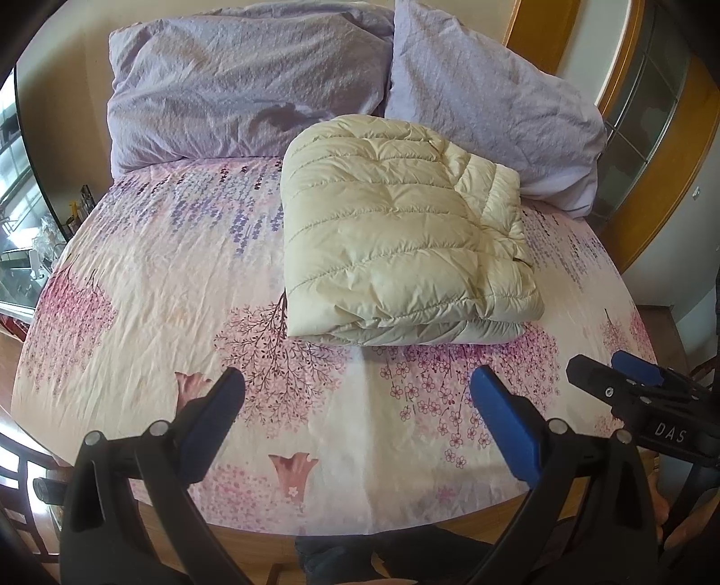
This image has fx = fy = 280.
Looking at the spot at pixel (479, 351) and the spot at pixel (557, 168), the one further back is the spot at pixel (557, 168).
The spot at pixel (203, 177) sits 387 mm from the camera.
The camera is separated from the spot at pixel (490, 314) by 227 mm.
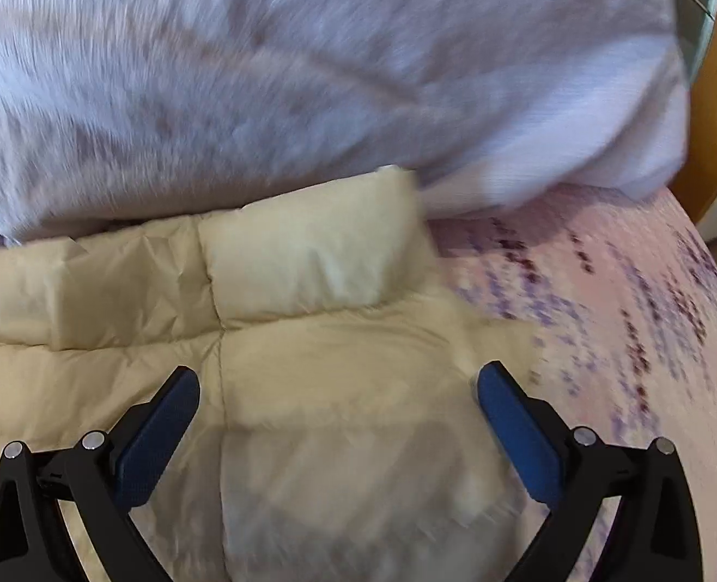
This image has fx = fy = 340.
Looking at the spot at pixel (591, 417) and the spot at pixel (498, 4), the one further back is the spot at pixel (591, 417).
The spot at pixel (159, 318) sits 126 mm from the camera.
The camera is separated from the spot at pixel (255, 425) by 108 mm.
